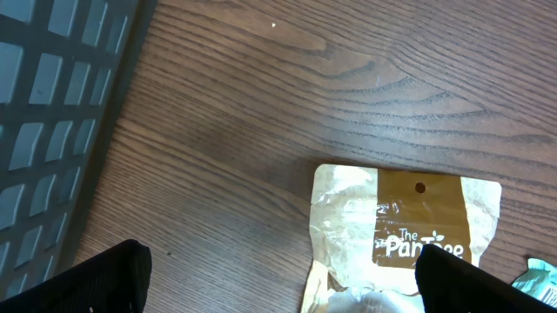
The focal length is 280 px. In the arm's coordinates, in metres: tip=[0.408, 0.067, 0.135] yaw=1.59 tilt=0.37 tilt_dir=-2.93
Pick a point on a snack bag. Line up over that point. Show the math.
Snack bag: at (385, 212)
Where the gripper would land: (291, 181)
Offset right in the image: about 0.066 m
Offset up in the image: about -0.012 m
Image right, in the arm's axes = (cos(yaw), sin(yaw)) = (cos(1.59), sin(1.59)) = (-0.019, 1.000)
Image up, in the arm's axes = (-sin(yaw), cos(yaw)) = (-1.000, -0.019)
Move = offset right * image right + offset up * image up = 0.066 * (-0.019, 1.000) + (-0.012) * (-1.000, -0.019) = (0.011, 0.066) m
Target = tip + move = (0.408, 0.067) + (0.011, 0.066) = (0.419, 0.133) m
Length of the move = sqrt(0.011^2 + 0.066^2) = 0.067 m
Lined up before moving (within 0.02 m)? 0.067 >= 0.02, so no
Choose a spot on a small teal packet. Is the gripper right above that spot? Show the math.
Small teal packet: at (536, 283)
Where the gripper would land: (291, 181)
Offset right in the image: about 0.200 m
Offset up in the image: about -0.079 m
Image right, in the arm's axes = (cos(yaw), sin(yaw)) = (cos(1.59), sin(1.59)) = (-0.019, 1.000)
Image up, in the arm's axes = (-sin(yaw), cos(yaw)) = (-1.000, -0.019)
Move = offset right * image right + offset up * image up = 0.200 * (-0.019, 1.000) + (-0.079) * (-1.000, -0.019) = (0.075, 0.202) m
Target = tip + move = (0.408, 0.067) + (0.075, 0.202) = (0.483, 0.269) m
Length of the move = sqrt(0.075^2 + 0.202^2) = 0.215 m
Lined up (within 0.02 m)? 0.215 >= 0.02, so no
